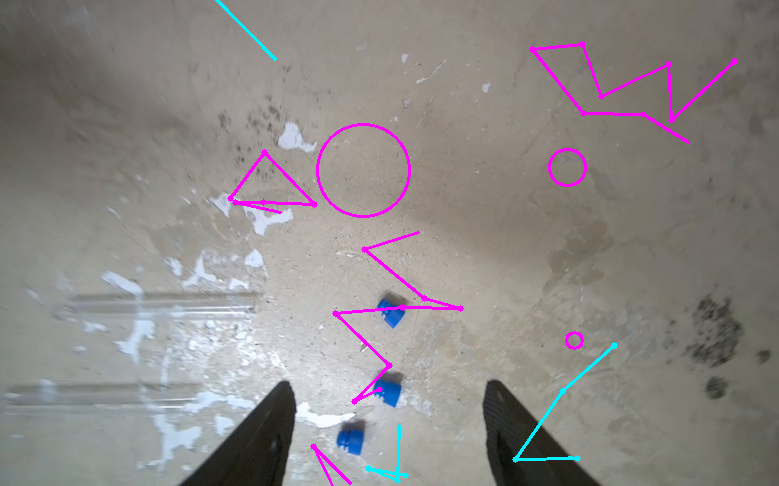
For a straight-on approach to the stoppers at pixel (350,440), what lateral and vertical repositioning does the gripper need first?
3.0 centimetres left and 13.5 centimetres down to line up with the stoppers at pixel (350,440).
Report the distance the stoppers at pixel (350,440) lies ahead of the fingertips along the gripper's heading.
Close to 6.3 centimetres.
